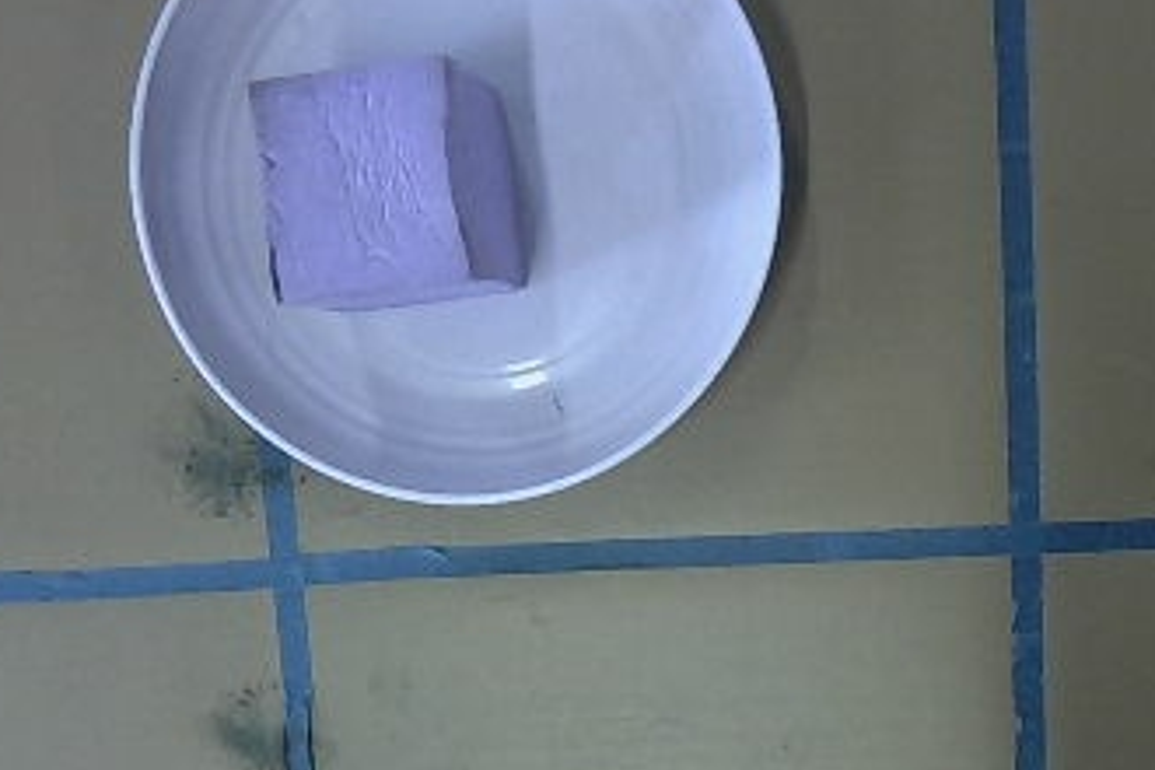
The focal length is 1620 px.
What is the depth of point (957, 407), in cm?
51.2
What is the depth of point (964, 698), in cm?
52.3
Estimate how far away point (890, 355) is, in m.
0.512
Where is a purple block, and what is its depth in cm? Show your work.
Position in the image: (386, 159)
Edge pixels: (267, 200), (513, 167)
Apparent size = sqrt((513 - 267)^2 + (200 - 167)^2) = 248 px
Real size ≈ 7.4 cm
Distance = focal length * real size / apparent size = 1620 * 7.4 / 248 = 48.3 cm
